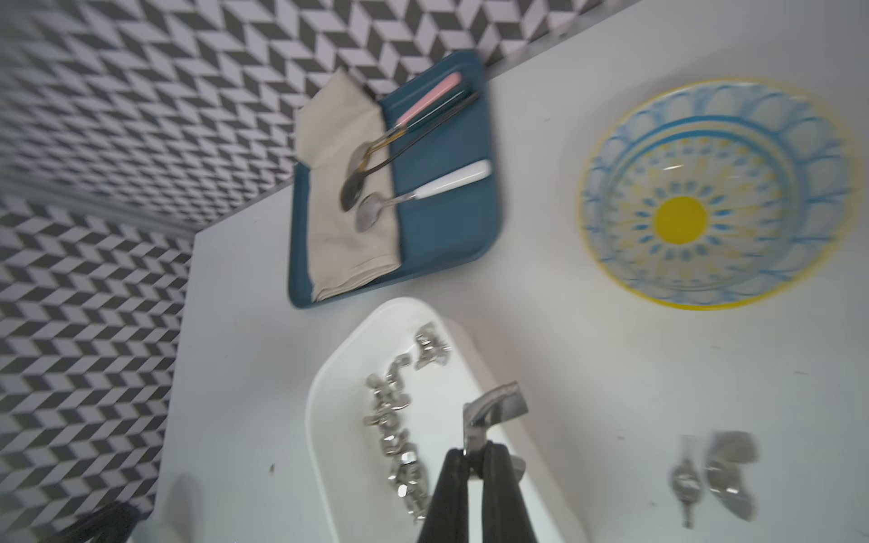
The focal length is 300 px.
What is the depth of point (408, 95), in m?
0.353
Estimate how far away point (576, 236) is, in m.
0.237
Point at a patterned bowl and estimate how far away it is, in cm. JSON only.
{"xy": [715, 193], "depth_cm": 19.2}
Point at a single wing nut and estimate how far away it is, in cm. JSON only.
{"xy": [493, 413], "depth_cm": 9.8}
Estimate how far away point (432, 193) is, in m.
0.300
